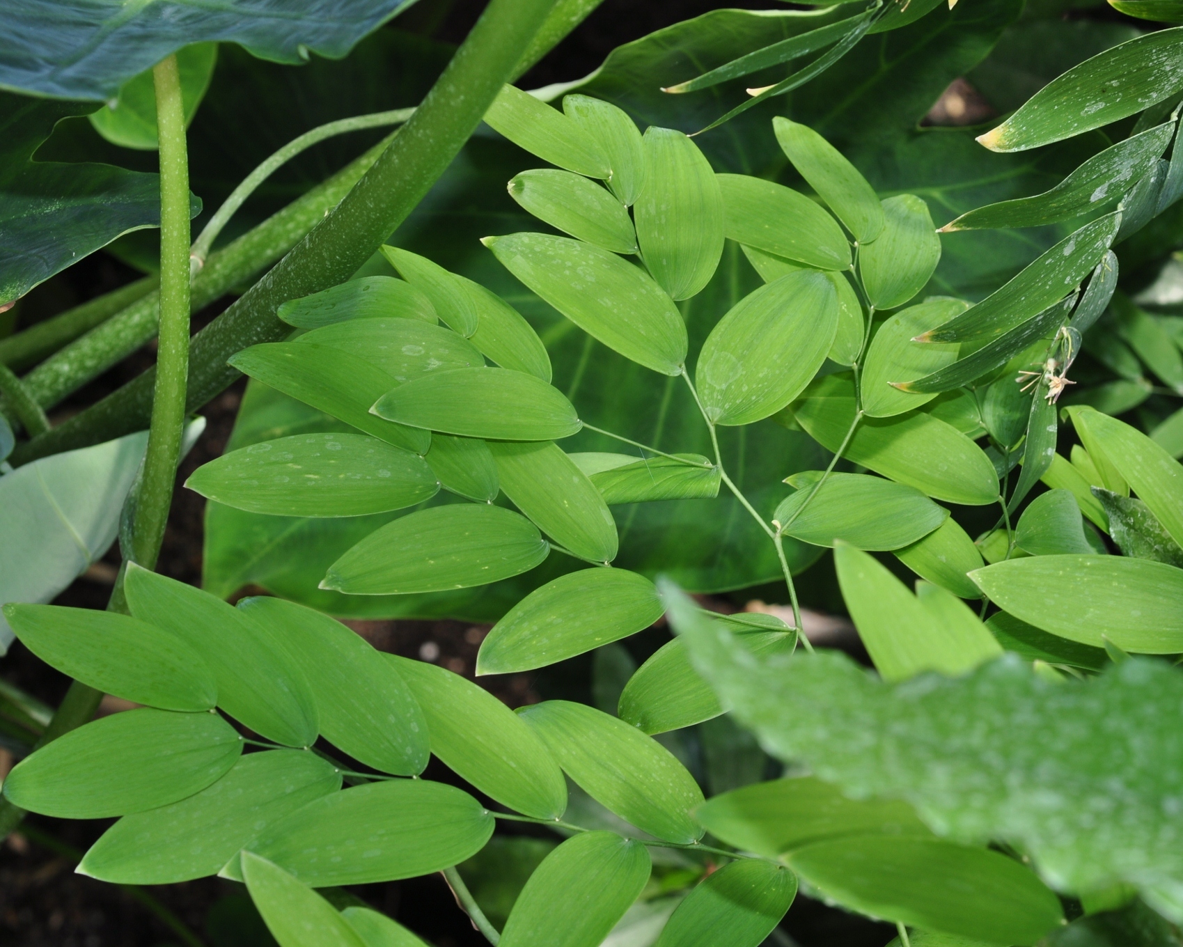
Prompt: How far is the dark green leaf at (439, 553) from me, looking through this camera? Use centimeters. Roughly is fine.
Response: 36 cm

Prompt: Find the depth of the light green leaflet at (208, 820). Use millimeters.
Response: 328 mm

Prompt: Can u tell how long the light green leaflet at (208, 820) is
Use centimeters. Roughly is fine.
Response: 8 cm

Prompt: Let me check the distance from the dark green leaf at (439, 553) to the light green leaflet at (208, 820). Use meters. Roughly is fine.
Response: 0.10 m

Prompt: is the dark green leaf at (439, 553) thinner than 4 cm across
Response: yes

